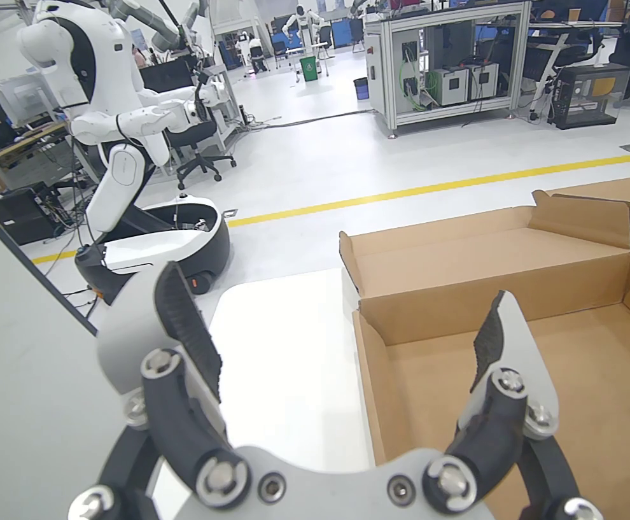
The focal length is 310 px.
1. depth from camera for pixel (277, 349)
392 mm
2. I'd like the distance from the camera to pixel (221, 100).
1512 mm
3. Tell me the distance from the camera to pixel (64, 198).
3068 mm
4. Please tell me the depth of pixel (149, 422) as seen from the camera.
69 mm
